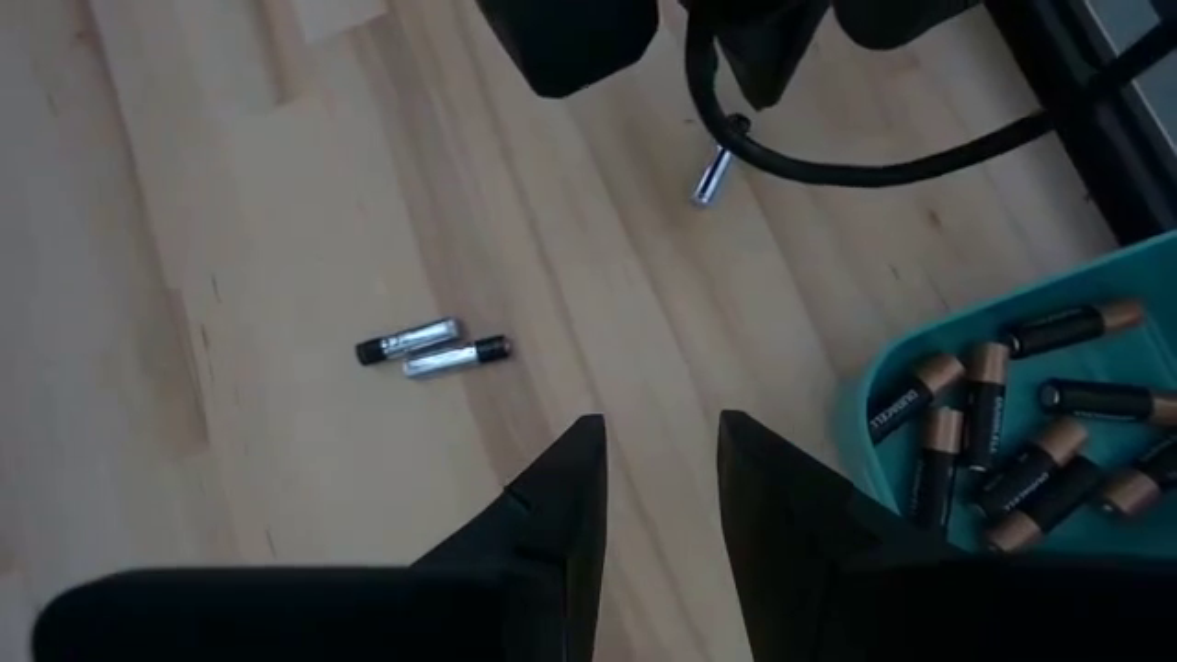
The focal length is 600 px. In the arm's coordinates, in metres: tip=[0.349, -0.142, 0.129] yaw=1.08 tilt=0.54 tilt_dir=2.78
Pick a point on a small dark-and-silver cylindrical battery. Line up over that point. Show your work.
Small dark-and-silver cylindrical battery: at (431, 365)
Going straight down, the gripper lands at: (646, 439)
Offset right in the picture ≈ -0.087 m
Offset up in the picture ≈ 0.029 m
Picture right, in the arm's axes = (cos(yaw), sin(yaw)) = (cos(1.08), sin(1.08)) = (0.471, 0.882)
Picture up, in the arm's axes = (-sin(yaw), cos(yaw)) = (-0.882, 0.471)
Move = offset right * picture right + offset up * picture up = -0.087 * (0.471, 0.882) + 0.029 * (-0.882, 0.471) = (-0.067, -0.063) m
Target = tip + move = (0.349, -0.142) + (-0.067, -0.063) = (0.282, -0.205) m
Length of the move = sqrt((-0.067)^2 + (-0.063)^2) = 0.092 m
Lined up before moving (within 0.02 m)? 0.092 >= 0.02, so no
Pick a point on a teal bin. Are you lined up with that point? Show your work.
Teal bin: at (1126, 357)
Going straight down, the gripper lands at: (646, 439)
Offset right in the picture ≈ 0.188 m
Offset up in the picture ≈ 0.030 m
Picture right, in the arm's axes = (cos(yaw), sin(yaw)) = (cos(1.08), sin(1.08)) = (0.471, 0.882)
Picture up, in the arm's axes = (-sin(yaw), cos(yaw)) = (-0.882, 0.471)
Move = offset right * picture right + offset up * picture up = 0.188 * (0.471, 0.882) + 0.030 * (-0.882, 0.471) = (0.062, 0.180) m
Target = tip + move = (0.349, -0.142) + (0.062, 0.180) = (0.411, 0.038) m
Length of the move = sqrt(0.062^2 + 0.180^2) = 0.190 m
Lined up (within 0.02 m)? 0.190 >= 0.02, so no
